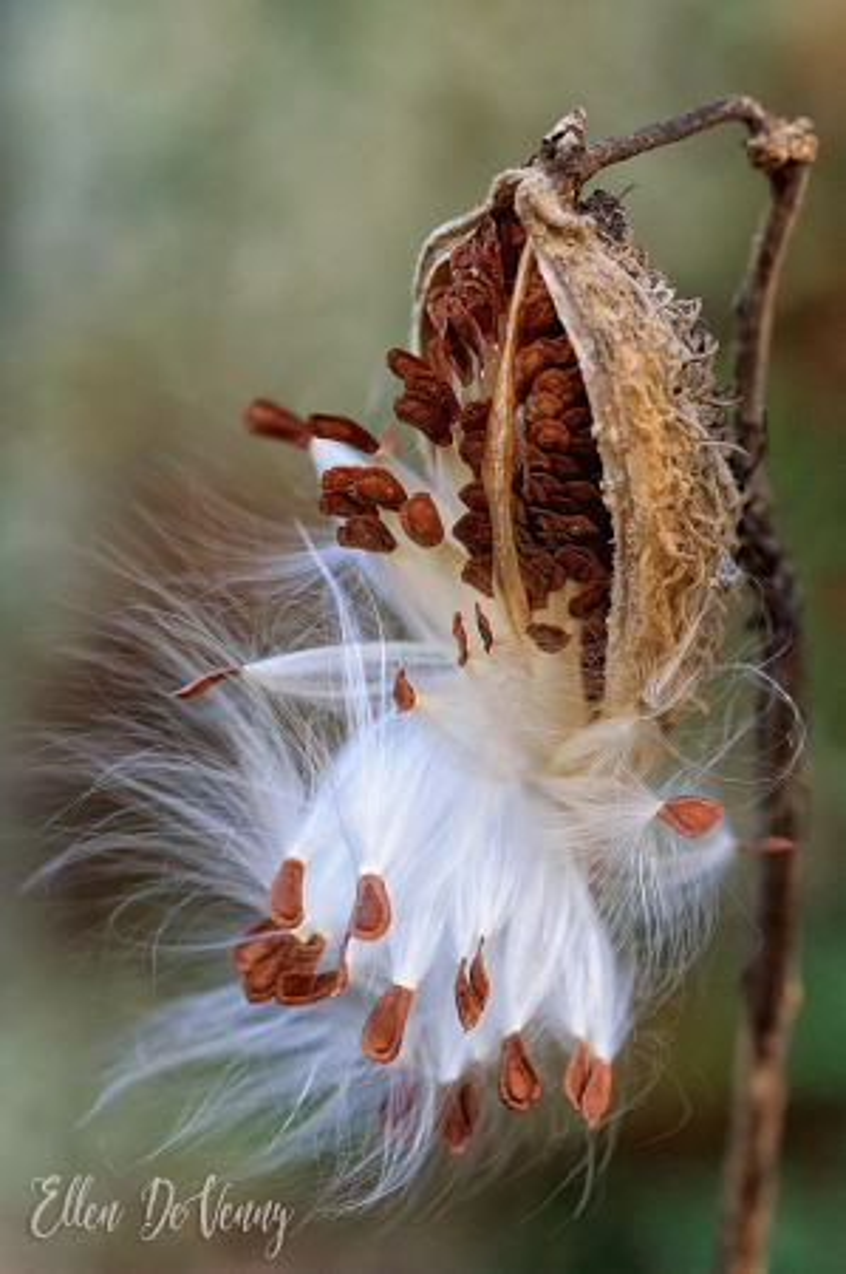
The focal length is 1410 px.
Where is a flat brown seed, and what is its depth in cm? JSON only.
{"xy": [459, 1114], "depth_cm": 17.5}
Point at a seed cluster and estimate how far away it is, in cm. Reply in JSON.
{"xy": [539, 423], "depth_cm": 14.8}
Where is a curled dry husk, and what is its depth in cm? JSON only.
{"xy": [629, 431], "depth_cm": 14.4}
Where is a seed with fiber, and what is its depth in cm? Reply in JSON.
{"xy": [386, 1026], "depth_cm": 15.3}
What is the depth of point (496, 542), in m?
0.156
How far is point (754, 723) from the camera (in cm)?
19.1
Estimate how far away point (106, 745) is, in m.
0.191
